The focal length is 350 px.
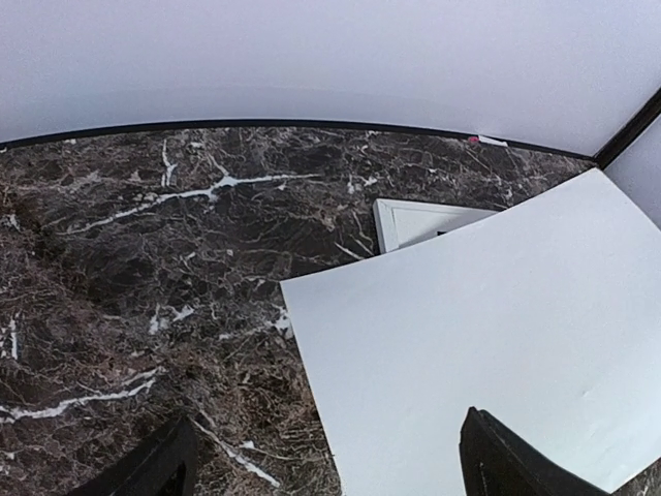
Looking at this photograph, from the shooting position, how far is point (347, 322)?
313mm

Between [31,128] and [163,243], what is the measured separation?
28.5 centimetres

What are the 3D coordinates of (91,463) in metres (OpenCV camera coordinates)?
(-0.187, 0.173, 0.208)

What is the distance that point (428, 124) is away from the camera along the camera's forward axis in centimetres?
50.0

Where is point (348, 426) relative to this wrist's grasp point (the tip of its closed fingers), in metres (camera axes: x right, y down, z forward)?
(0.019, 0.092, 0.175)

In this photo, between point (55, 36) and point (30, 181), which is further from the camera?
point (30, 181)

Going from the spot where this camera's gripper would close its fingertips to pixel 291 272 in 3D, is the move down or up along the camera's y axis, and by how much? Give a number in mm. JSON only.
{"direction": "up", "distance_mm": 33}

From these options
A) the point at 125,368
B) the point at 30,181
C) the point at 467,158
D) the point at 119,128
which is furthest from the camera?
the point at 467,158

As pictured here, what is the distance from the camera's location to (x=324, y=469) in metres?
0.25

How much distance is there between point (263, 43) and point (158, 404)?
374mm

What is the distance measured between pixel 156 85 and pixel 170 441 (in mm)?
404

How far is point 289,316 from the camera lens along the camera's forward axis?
1.012ft

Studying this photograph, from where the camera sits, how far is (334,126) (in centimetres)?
44.7

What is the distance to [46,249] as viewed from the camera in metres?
0.28

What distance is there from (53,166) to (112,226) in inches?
5.16

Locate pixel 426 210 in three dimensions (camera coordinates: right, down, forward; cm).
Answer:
(11.6, -4.3, 38.3)

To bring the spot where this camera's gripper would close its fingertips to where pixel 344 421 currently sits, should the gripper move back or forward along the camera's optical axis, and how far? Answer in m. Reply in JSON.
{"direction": "forward", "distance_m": 0.178}

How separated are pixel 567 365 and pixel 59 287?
19.20 inches

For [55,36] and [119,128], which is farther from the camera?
[119,128]

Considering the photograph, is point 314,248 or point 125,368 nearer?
point 125,368

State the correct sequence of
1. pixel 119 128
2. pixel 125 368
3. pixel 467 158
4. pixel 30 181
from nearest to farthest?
1. pixel 125 368
2. pixel 30 181
3. pixel 119 128
4. pixel 467 158

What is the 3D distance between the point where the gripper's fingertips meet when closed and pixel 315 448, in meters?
0.20

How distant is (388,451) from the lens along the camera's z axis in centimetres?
25.8

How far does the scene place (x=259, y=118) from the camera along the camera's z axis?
439 millimetres

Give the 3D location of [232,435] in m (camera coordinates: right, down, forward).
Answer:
(-0.071, 0.148, 0.249)

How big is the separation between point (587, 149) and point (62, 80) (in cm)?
94.3

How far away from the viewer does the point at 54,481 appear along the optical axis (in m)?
0.19
